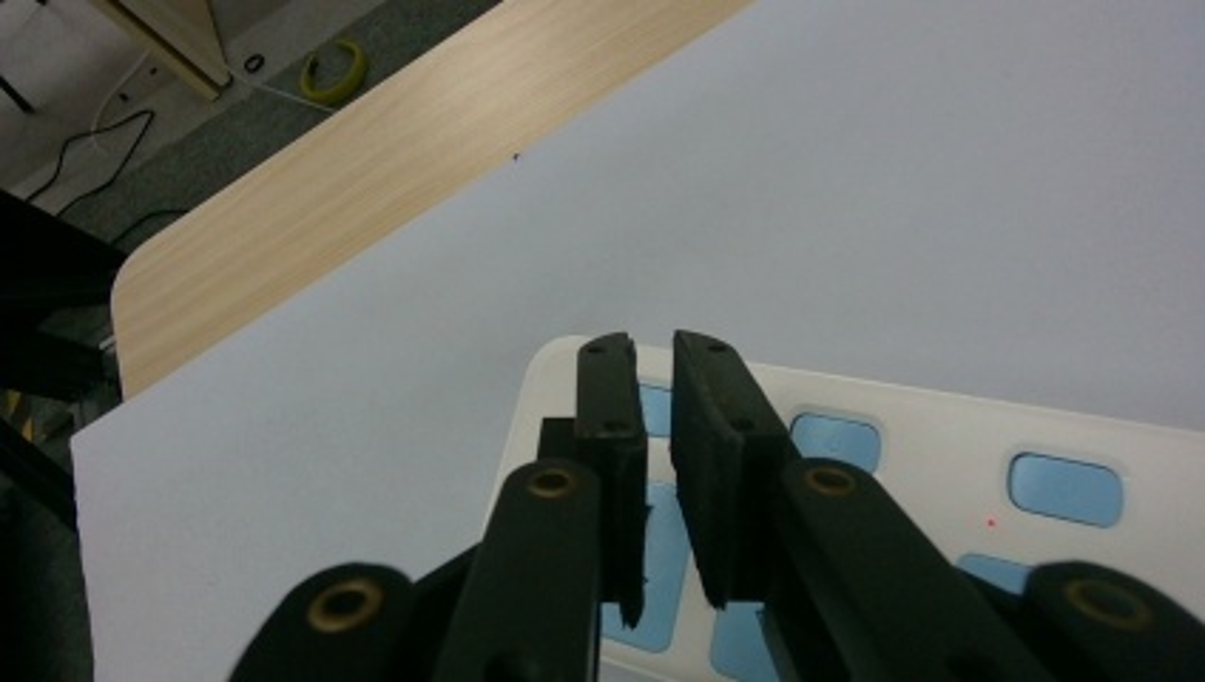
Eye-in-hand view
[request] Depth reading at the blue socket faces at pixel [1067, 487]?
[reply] Roughly 11.6cm
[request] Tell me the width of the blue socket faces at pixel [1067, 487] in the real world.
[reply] Roughly 1.2cm
